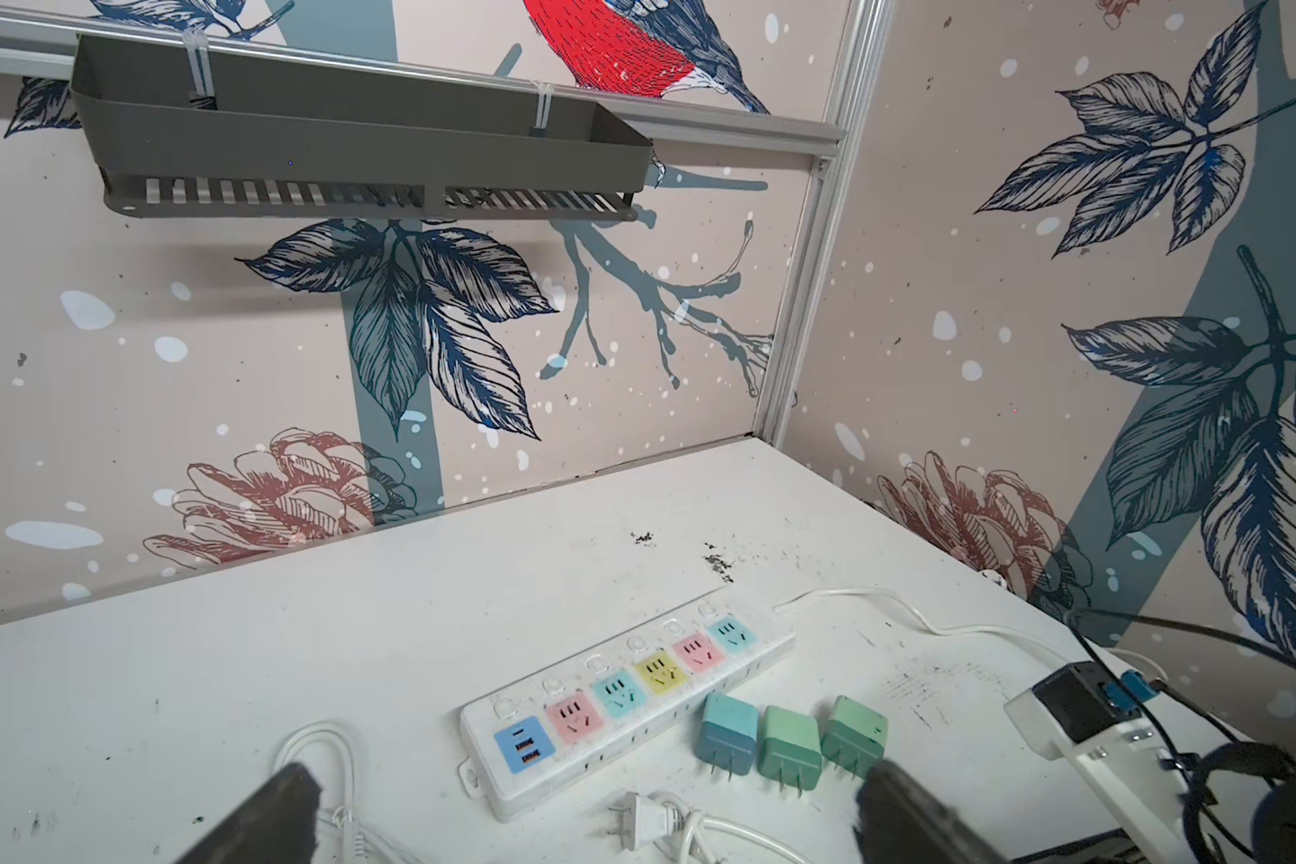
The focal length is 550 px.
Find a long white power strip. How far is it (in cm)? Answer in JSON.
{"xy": [542, 732], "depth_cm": 40.0}
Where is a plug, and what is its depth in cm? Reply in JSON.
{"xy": [726, 741], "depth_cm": 40.9}
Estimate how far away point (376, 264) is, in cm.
56.3
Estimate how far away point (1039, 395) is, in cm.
60.6
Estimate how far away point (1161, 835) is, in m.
0.256
